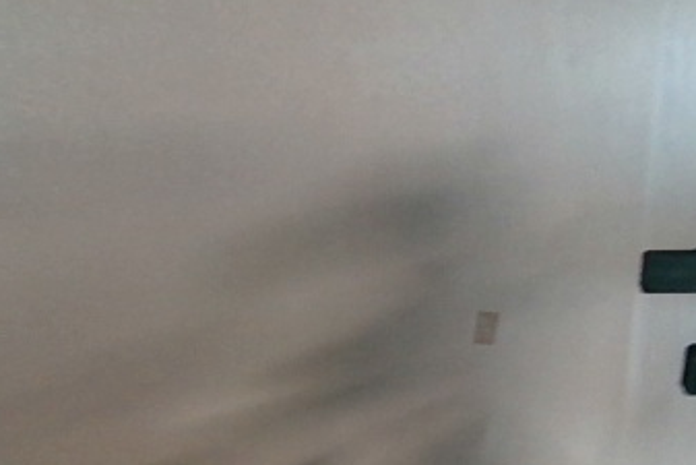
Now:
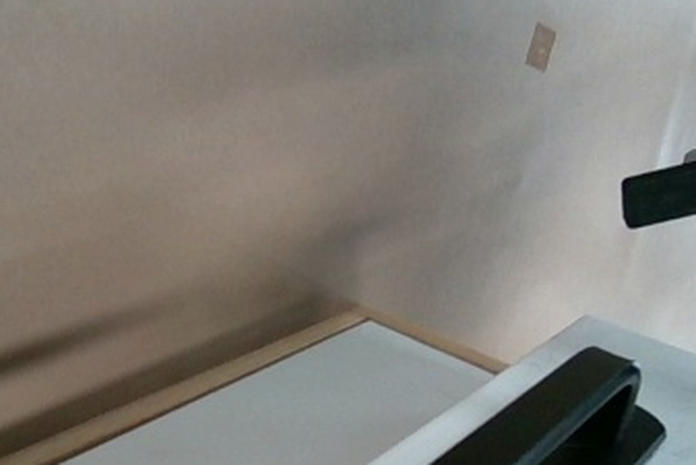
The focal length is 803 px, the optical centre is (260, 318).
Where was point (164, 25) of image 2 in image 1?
[162, 397]
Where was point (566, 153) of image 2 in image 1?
[529, 399]
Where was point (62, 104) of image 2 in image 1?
out of view
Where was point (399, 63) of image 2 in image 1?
[356, 372]
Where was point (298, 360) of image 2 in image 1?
out of view
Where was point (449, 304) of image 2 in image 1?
out of view
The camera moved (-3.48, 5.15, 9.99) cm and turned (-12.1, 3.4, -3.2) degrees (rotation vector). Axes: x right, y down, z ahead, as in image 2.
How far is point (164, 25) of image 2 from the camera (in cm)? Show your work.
Same point in image 1: (162, 397)
Lens distortion: small
Corrected for the turn = (162, 397) rotated by (12.1, -3.4, 3.2) degrees = (113, 220)
Disparity in y = 220 - 25 = 195 px
Pixels from centre = 220 - 318 = -98 px
Depth = (focal length × move down - pixels from centre × move ahead) / disparity = (803 × 5.15 - (-98) × 9.99) / 195 = (4135.45 - (-979.02)) / 195 = 5114.47 / 195 = 26.2 cm
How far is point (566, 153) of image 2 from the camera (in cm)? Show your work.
Same point in image 1: (529, 399)
Lens distortion: small
Corrected for the turn = (529, 399) rotated by (12.1, -3.4, 3.2) degrees = (477, 242)
Disparity in x = 477 - 566 = -89 px
Pixels from centre = 477 - 260 = 217 px
Depth = (focal length × move right - pixels from centre × move ahead) / disparity = (803 × (-3.48) - 217 × 9.99) / (-89) = (-2794.44 - 2167.83) / (-89) = -4962.27 / (-89) = 55.8 cm
